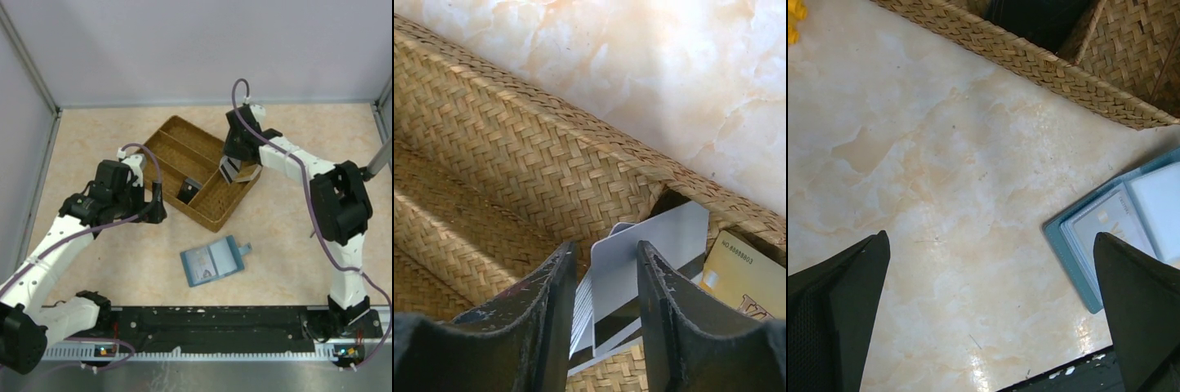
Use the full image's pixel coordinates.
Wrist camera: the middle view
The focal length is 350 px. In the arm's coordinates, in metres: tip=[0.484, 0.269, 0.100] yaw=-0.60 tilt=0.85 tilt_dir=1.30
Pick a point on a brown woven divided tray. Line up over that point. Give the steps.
Brown woven divided tray: pixel (474, 147)
Going straight down, the gripper lands at: (606, 246)
Gap right in the image: about -0.127 m
Gap up in the image: about 0.048 m
Image right, in the arm's axes = (cos(yaw), sin(yaw)) = (cos(-0.60), sin(-0.60)) = (0.825, -0.565)
Image up, in the arm's axes = (-sin(yaw), cos(yaw)) = (0.565, 0.825)
Move = gap right * image right + gap up * image up = -0.127 * (0.825, -0.565) + 0.048 * (0.565, 0.825) = (-0.078, 0.111) m
Target = tip + move = (0.484, 0.269) + (-0.078, 0.111) = (0.406, 0.380) m
Length of the move = sqrt((-0.078)^2 + 0.111^2) = 0.136 m
Lined up to begin with (within 0.02 m)? 0.136 >= 0.02, so no
